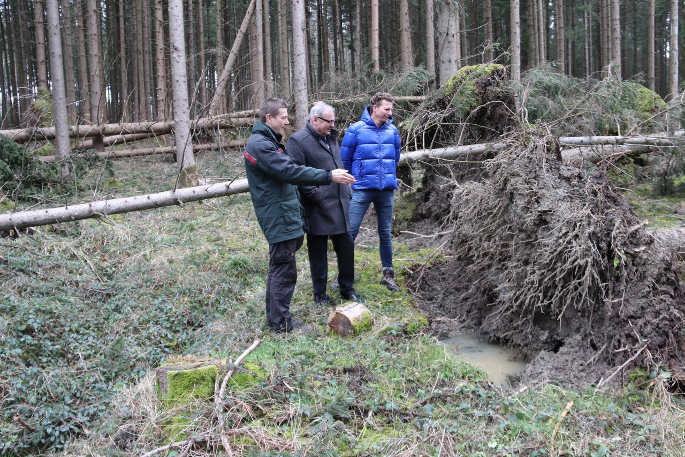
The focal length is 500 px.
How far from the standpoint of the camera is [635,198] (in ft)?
26.0

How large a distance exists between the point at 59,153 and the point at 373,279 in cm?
734

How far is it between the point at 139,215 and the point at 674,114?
8530 millimetres

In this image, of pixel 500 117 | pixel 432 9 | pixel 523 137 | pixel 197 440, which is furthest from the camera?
pixel 432 9

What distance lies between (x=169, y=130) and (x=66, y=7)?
44.0 feet

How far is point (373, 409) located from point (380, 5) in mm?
27693

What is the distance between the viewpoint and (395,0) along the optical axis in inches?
938

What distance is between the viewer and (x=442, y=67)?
10.7 metres

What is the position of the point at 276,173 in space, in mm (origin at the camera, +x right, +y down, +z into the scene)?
(-554, -466, 4184)

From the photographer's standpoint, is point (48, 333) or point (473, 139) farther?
point (473, 139)

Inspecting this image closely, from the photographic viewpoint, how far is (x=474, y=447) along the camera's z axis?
115 inches

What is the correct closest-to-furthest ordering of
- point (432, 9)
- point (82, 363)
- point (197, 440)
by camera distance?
point (197, 440) < point (82, 363) < point (432, 9)

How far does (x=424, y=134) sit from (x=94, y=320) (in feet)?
17.1

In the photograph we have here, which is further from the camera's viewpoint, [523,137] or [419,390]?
[523,137]

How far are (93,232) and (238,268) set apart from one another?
7.14ft

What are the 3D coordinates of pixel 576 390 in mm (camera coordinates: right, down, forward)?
(1738, 1200, 3678)

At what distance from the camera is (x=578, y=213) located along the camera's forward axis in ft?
14.1

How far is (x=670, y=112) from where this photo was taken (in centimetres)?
779

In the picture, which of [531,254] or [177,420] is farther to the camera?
[531,254]

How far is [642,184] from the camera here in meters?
8.81

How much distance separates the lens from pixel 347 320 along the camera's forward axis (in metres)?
4.52

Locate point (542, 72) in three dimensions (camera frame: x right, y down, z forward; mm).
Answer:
(3853, -3004, 9523)

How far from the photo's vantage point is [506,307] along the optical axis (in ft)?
15.7
